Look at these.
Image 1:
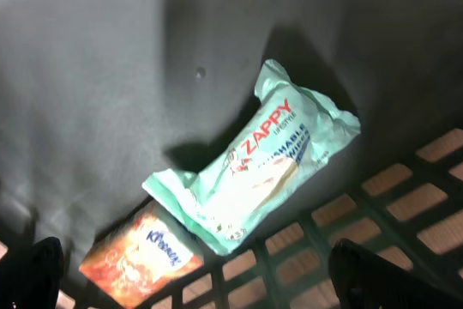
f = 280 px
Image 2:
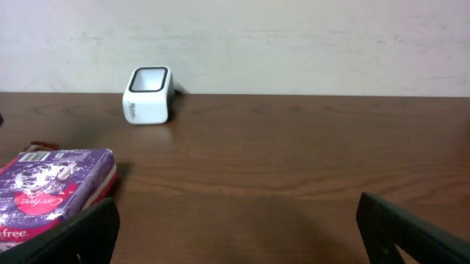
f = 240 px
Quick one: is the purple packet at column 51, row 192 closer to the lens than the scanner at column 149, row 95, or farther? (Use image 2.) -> closer
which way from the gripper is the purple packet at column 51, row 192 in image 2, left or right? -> left
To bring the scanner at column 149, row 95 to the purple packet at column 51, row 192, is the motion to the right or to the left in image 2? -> left
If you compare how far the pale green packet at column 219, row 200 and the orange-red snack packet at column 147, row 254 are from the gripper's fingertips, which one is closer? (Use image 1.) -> the pale green packet
